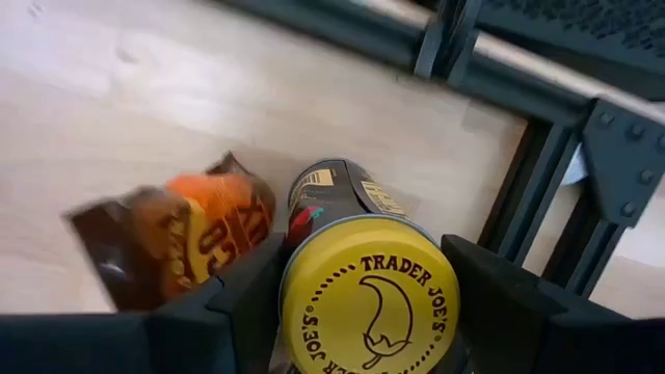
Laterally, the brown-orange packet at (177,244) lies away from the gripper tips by 5.2 cm to the left.
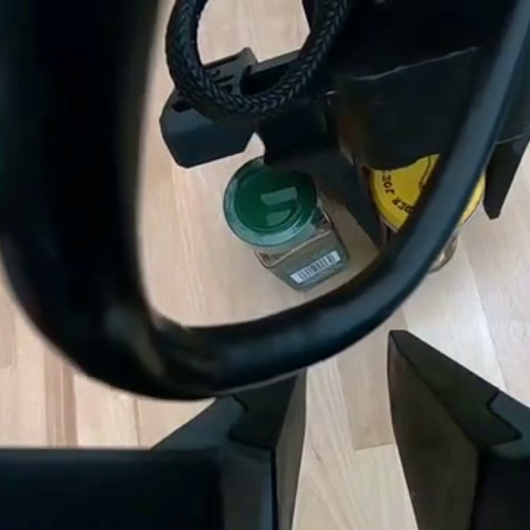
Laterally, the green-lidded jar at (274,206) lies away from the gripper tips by 2.3 cm to the left.
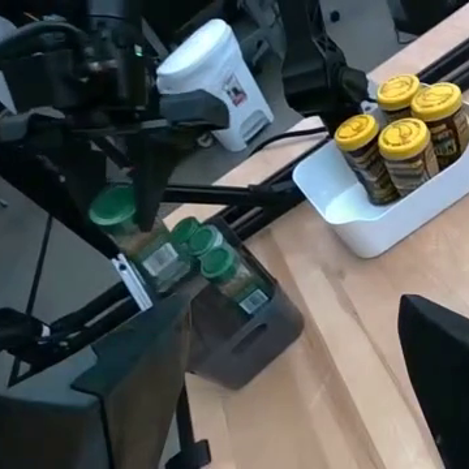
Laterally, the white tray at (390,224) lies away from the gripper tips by 13.6 cm to the right.
